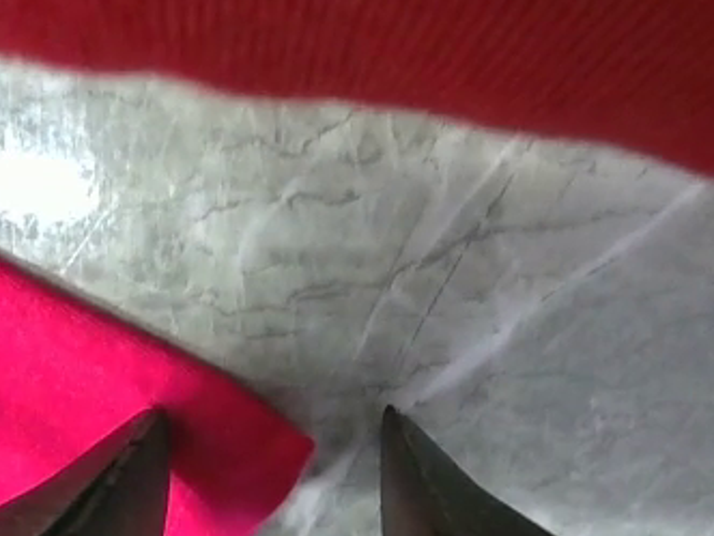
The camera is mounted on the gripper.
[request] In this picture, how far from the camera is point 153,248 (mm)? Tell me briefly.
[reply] Around 136 millimetres.
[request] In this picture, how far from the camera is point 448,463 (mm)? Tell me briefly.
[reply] Around 115 millimetres.
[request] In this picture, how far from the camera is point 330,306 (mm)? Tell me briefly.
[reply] Around 140 millimetres.
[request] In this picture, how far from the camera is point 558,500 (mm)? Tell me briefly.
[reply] Around 155 millimetres.
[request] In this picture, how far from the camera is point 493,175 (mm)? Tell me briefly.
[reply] Around 131 millimetres.
